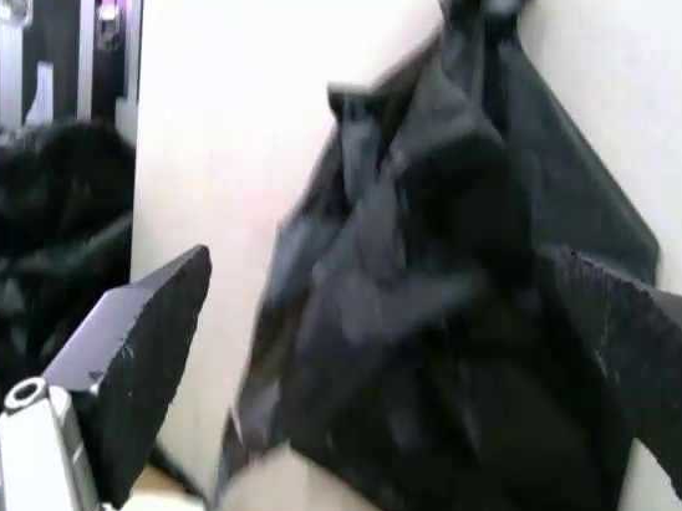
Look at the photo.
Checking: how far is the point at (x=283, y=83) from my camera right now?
Approximately 50.4 centimeters
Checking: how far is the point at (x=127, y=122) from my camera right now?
Approximately 103.8 centimeters
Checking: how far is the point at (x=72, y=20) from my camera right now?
Approximately 93.0 centimeters
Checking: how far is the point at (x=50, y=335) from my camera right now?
Approximately 68.6 centimeters
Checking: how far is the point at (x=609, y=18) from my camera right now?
Approximately 30.4 centimeters
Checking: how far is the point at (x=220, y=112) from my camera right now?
Approximately 57.6 centimeters
